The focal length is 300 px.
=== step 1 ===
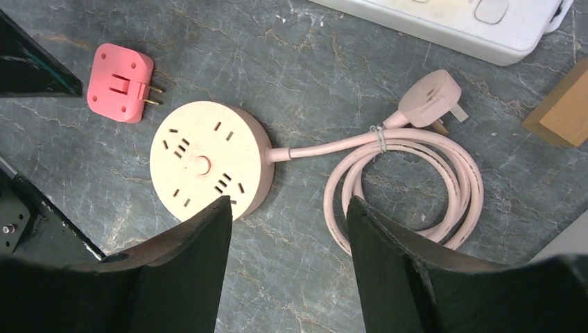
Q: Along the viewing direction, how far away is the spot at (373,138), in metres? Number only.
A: 0.207
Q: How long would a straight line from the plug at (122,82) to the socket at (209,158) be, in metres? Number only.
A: 0.118
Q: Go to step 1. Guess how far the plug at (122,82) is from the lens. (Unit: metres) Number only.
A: 0.268
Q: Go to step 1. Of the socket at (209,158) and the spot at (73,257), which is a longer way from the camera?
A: spot at (73,257)
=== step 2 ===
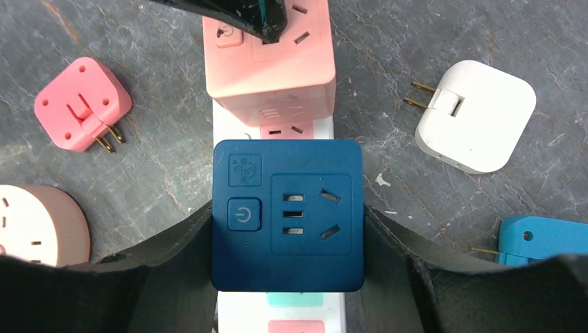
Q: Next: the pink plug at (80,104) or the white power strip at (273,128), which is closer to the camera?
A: white power strip
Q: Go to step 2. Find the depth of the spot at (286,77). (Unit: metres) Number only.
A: 0.132
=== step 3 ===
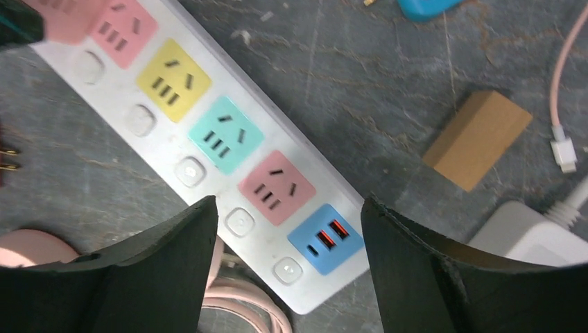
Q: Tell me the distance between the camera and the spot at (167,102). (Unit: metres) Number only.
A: 0.170
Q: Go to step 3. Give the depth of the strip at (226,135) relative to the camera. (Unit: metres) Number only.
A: 0.170
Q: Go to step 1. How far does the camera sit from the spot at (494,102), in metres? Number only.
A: 0.202
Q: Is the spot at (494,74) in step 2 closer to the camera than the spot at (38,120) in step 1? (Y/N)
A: Y
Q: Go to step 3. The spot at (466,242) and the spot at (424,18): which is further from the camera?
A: spot at (466,242)
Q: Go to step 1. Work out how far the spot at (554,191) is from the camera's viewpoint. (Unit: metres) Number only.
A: 0.196
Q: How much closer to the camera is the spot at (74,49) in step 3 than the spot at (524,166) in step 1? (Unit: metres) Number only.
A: 0.028
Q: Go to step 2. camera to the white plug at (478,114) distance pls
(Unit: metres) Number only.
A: 0.188
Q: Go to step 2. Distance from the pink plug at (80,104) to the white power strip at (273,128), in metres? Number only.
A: 0.159
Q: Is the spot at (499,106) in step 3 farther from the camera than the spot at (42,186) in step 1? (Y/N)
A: N
